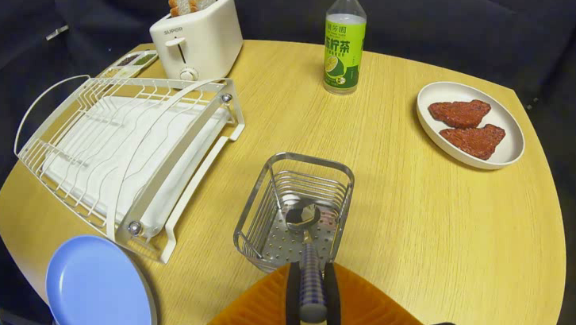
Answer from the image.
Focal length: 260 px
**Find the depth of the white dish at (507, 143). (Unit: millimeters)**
approximately 316 mm

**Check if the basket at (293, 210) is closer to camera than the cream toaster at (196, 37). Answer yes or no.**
yes

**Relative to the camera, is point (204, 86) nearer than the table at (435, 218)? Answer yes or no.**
no

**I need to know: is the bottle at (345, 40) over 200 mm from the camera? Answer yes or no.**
yes

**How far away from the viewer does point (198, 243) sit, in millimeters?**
approximately 269 mm

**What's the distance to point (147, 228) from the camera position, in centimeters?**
approximately 26.7 cm

